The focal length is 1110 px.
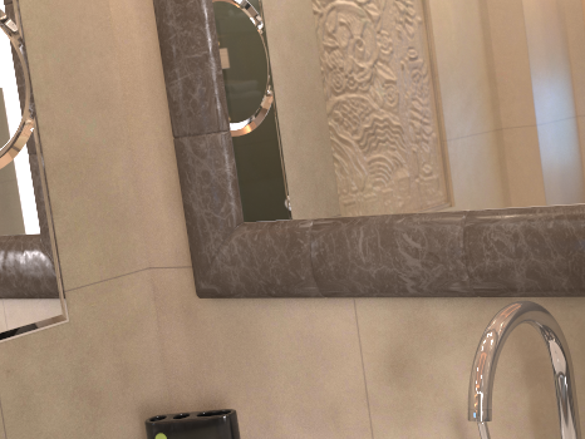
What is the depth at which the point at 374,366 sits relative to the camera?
1.39 meters

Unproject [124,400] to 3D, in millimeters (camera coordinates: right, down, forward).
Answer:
(-228, 249, 1570)

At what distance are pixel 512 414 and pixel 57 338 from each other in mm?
601

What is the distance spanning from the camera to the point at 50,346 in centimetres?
148

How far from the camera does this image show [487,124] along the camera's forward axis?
1.21 metres

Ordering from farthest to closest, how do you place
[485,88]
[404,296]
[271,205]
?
[271,205] > [404,296] > [485,88]

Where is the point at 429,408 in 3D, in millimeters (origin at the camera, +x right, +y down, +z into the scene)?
(167, 229, 1347)

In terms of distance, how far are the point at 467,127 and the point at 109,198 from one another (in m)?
0.56

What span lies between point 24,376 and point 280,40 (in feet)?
1.74

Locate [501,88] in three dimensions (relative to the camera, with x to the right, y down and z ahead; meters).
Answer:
(0.23, -0.14, 1.19)

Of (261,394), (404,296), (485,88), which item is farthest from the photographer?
(261,394)

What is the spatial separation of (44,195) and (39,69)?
0.16m

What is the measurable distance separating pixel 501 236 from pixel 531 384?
18cm

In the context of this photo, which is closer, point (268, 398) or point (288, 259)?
point (288, 259)

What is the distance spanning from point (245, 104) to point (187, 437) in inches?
17.0

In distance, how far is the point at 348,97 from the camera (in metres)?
1.32

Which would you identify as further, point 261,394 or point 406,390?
point 261,394

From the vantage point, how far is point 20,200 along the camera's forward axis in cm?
145

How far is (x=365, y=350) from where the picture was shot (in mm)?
1393

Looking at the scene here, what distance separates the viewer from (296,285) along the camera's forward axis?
4.59ft

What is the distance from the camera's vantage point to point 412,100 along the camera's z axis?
4.15ft

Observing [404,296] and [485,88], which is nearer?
[485,88]

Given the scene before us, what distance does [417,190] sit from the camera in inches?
50.5
